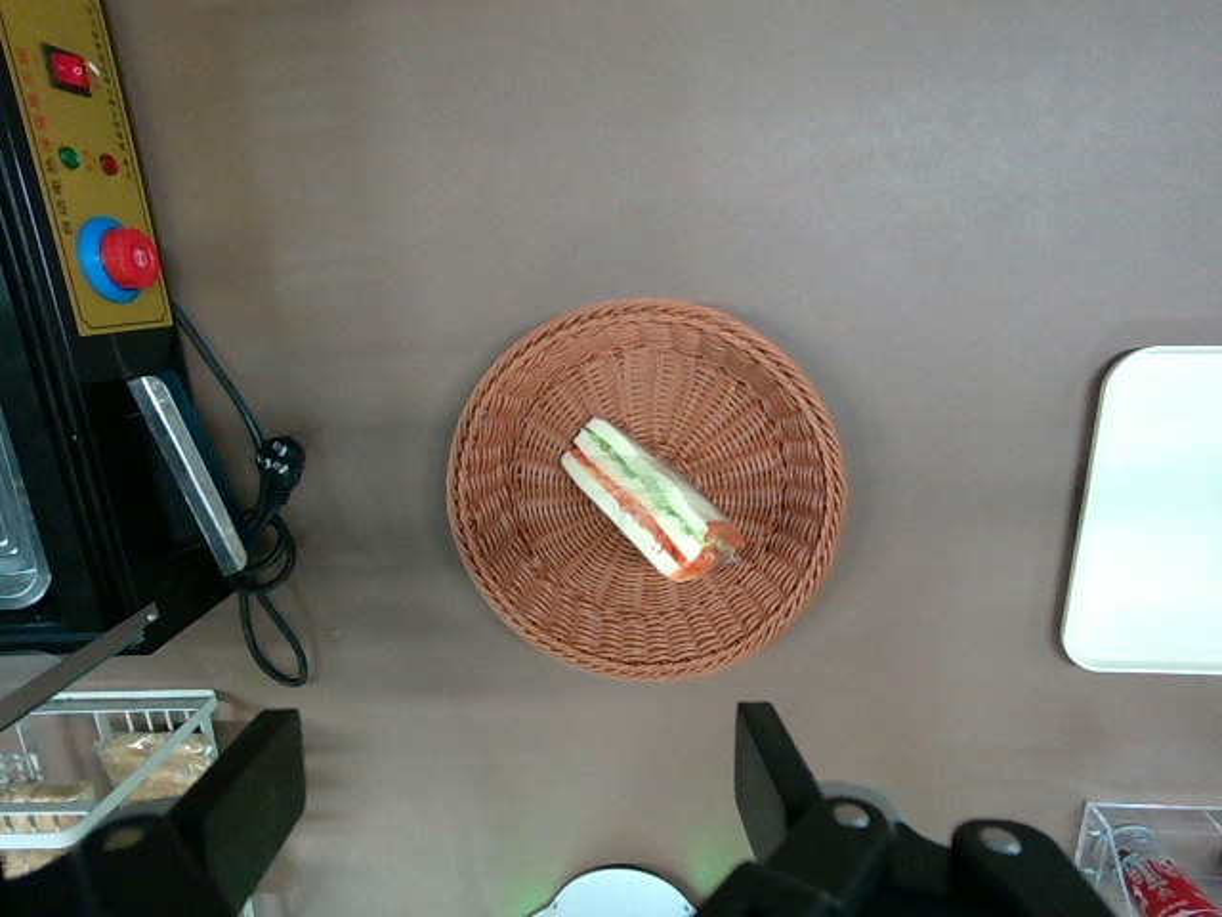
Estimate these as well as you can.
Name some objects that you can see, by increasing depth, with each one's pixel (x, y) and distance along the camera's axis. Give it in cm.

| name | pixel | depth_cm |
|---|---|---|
| wrapped sandwich | [671, 522] | 48.8 |
| brown wicker basket | [697, 386] | 56.5 |
| white tray | [1144, 595] | 59.2 |
| packaged bread | [121, 755] | 67.6 |
| white wire basket | [54, 742] | 71.5 |

